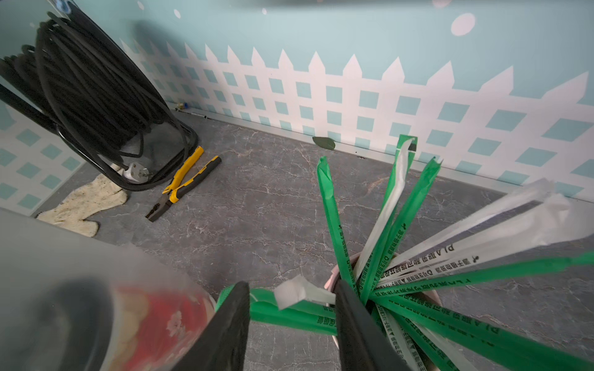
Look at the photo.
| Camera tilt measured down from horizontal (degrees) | 57 deg |
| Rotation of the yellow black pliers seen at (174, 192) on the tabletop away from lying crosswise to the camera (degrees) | 40 deg |
